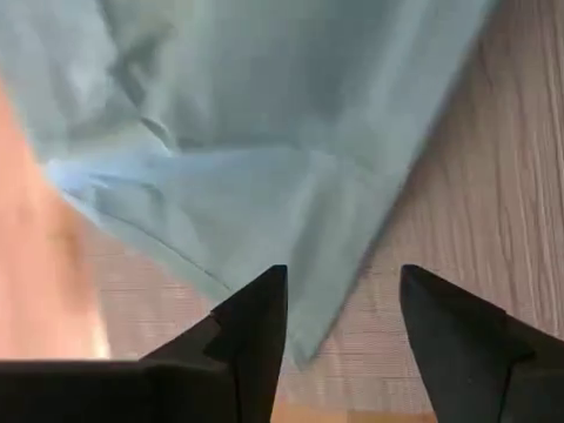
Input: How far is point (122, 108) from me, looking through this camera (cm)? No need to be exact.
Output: 23
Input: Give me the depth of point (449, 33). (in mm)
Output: 159
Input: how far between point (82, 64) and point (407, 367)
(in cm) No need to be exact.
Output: 25
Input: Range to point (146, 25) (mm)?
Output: 217
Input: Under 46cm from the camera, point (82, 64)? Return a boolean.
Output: True
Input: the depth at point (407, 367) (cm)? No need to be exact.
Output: 18
